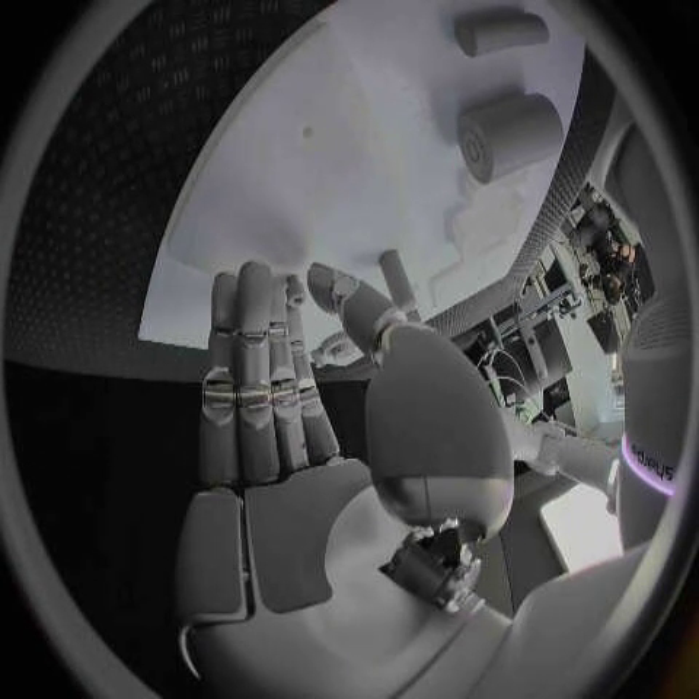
Q: Depth reading at the spot at (251,214)? Roughly is fine.
A: 0.08 m
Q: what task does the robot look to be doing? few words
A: Probably tabletop manipulation, reaching for objects
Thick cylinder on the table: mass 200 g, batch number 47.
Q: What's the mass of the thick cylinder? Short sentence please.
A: The thick cylinder has a mass of 200 g.
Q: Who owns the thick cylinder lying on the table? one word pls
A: Unknown
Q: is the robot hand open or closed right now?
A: Open, fingers extended
